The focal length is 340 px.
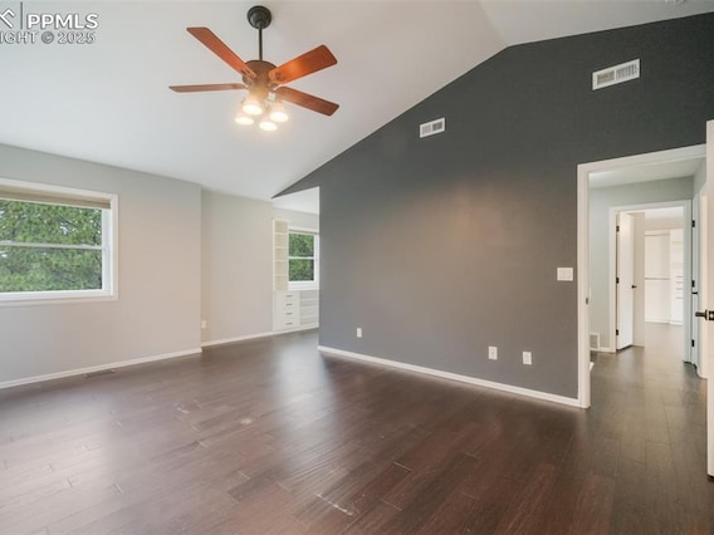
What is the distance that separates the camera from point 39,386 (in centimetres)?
356

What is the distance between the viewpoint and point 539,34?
10.9 ft

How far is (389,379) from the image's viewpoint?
13.0 feet

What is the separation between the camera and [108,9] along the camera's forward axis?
93.5 inches

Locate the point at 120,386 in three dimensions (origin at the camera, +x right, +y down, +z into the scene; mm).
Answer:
(-2631, 1317, 3616)

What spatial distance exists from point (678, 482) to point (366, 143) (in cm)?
447

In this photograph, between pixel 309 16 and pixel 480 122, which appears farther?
pixel 480 122

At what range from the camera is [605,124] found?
10.2 ft

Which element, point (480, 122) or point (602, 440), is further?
point (480, 122)

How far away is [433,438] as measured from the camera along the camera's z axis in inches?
101

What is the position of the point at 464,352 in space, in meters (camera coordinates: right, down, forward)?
(1.22, 0.97, 3.90)

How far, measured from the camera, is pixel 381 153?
4659mm

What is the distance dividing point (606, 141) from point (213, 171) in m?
4.70

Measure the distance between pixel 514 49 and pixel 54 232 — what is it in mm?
5632

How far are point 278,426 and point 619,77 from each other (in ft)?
13.7

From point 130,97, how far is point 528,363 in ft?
15.6

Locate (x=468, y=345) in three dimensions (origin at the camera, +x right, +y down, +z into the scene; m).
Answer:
(1.26, 0.89, 3.87)

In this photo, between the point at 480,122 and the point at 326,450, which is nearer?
the point at 326,450

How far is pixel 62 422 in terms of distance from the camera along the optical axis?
274 cm

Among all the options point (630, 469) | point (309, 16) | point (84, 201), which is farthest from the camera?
point (84, 201)

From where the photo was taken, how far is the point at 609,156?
307 centimetres

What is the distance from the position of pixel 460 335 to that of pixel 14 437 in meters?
4.13

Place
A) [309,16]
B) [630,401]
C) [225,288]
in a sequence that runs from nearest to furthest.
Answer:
[309,16] → [630,401] → [225,288]
